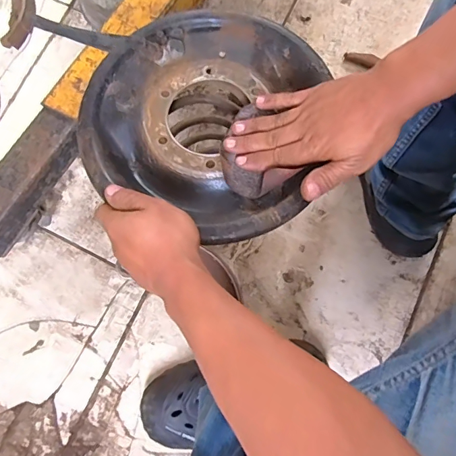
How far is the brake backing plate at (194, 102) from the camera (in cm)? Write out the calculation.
Edges: (90, 78), (331, 77)
Physical size ≈ 25.4 cm
Size in pixels = √((331 − 90)² + (78 − 77)²) = 241 px
Focal length ≈ 420 px
Depth = focal length × physical size ÷ size in pixels = 420 × 25.4 ÷ 241 = 44.3 cm
